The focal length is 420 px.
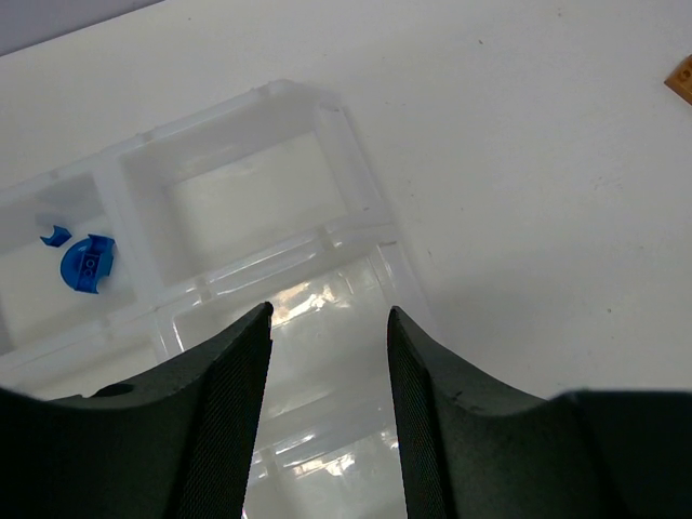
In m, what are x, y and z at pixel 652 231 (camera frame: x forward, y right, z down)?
(0.370, 0.273, -0.027)

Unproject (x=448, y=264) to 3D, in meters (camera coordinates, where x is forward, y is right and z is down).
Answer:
(0.366, 0.090, 0.002)

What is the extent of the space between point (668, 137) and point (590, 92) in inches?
3.18

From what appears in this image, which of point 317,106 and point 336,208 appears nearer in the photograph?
point 317,106

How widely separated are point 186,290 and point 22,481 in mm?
254

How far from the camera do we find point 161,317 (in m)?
0.281

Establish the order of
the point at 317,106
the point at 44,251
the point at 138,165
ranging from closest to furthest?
the point at 138,165 < the point at 317,106 < the point at 44,251

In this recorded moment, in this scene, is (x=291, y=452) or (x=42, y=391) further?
(x=42, y=391)

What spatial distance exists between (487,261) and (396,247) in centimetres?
9.1

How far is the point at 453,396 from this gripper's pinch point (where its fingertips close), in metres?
0.080

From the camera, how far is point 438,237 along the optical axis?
0.369 metres

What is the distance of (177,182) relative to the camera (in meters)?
0.366

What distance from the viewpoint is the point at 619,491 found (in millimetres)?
30

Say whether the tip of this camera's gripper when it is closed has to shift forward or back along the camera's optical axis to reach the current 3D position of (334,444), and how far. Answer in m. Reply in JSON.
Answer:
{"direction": "forward", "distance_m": 0.125}

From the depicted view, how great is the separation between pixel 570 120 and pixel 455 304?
19.9cm

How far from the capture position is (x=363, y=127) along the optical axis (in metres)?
0.380

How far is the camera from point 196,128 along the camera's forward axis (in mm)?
302

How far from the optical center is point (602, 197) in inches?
14.70

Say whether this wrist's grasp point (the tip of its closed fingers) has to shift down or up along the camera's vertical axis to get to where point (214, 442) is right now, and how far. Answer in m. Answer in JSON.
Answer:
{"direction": "down", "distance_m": 0.020}

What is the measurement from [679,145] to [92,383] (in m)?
0.556

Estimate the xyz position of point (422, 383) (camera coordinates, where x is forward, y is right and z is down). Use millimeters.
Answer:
(83, 15, 24)

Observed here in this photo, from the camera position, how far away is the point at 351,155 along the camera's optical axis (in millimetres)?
347

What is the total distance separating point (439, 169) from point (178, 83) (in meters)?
0.249

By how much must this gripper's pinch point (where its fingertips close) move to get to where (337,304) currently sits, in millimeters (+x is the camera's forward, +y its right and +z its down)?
(211, 0, 18)

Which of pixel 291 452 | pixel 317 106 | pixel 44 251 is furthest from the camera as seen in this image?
pixel 44 251

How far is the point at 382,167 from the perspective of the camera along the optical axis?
0.375 m

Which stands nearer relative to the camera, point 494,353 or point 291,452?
point 291,452
